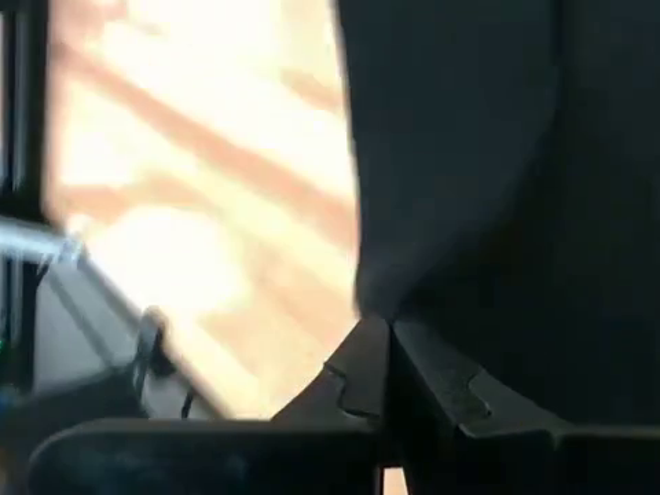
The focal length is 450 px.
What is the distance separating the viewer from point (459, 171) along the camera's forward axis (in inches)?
7.01

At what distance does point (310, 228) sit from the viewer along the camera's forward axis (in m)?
0.251

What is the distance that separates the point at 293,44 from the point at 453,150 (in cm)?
11.9

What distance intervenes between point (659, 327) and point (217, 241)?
0.831 ft

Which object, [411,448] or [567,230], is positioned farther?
[567,230]

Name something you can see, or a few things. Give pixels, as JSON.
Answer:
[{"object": "napkin", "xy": [380, 297]}]

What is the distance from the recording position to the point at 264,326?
0.945 ft

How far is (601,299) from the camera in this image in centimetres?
15.5

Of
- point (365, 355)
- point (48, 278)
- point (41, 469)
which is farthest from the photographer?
point (48, 278)

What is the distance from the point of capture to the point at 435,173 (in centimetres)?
18.5

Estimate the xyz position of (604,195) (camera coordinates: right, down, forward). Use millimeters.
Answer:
(95, -18, 150)

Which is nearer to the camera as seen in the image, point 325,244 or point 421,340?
point 421,340

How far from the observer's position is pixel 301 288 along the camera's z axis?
26.2cm

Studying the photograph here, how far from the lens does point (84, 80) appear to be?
42.0cm

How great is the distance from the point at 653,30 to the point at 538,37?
35 millimetres

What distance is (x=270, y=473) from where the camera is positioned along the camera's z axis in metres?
0.036

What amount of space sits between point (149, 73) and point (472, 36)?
0.266 m

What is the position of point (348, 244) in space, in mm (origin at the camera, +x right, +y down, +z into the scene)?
(10, -2, 234)
